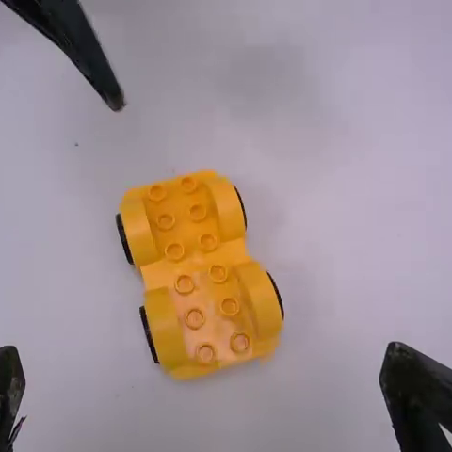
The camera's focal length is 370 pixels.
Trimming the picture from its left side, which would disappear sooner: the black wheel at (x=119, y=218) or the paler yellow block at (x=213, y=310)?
the black wheel
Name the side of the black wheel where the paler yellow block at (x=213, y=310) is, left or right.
right
